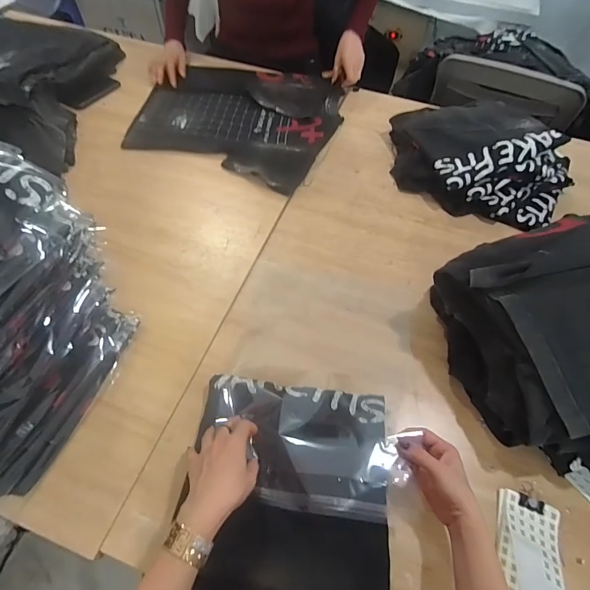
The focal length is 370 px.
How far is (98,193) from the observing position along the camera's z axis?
31.95 inches

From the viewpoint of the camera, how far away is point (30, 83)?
87.4cm

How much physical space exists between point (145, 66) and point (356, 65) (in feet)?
1.959

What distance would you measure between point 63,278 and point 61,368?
0.144 m

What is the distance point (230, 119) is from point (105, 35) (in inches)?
19.98

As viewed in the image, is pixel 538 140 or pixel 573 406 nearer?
pixel 573 406

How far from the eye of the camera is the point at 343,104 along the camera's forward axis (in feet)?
3.348

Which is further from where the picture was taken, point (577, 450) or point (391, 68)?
point (391, 68)

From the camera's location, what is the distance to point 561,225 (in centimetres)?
55.3

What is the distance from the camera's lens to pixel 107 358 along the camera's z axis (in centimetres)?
60.7

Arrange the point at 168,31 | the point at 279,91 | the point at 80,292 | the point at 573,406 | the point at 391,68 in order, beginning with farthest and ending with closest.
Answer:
the point at 391,68 > the point at 168,31 > the point at 279,91 > the point at 80,292 > the point at 573,406

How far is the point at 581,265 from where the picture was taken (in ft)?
1.602

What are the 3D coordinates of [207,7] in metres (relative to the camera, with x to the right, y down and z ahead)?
(-0.375, -1.238, 1.610)

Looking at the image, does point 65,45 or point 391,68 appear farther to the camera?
point 391,68

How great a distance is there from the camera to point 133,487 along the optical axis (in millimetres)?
528

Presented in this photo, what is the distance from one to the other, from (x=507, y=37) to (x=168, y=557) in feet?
4.589

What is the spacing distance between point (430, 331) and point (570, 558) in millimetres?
350

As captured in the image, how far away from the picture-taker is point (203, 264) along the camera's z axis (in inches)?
29.29

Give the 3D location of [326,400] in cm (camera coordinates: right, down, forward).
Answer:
(4.9, 16.3, 57.8)

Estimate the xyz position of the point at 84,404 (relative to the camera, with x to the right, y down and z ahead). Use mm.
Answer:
(-323, 168, 574)

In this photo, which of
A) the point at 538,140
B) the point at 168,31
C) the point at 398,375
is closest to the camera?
the point at 398,375

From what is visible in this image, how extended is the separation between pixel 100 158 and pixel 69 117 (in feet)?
0.475

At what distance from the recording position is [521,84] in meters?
0.998
